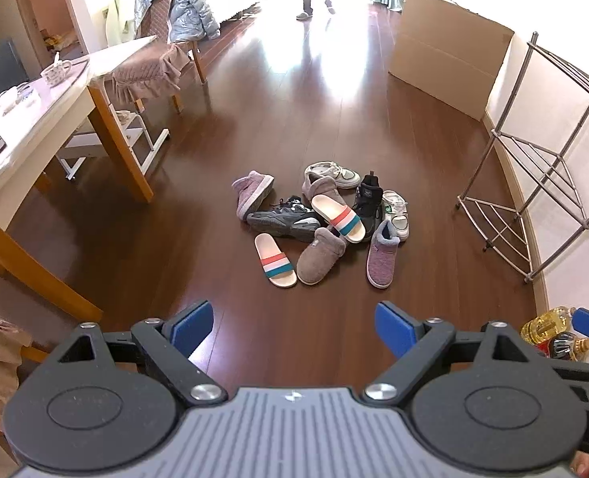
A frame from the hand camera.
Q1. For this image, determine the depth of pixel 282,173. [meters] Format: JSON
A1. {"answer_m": 1.36}

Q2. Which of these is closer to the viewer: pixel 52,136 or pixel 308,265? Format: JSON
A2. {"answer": "pixel 52,136"}

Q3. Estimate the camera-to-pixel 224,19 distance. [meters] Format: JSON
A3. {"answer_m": 2.38}

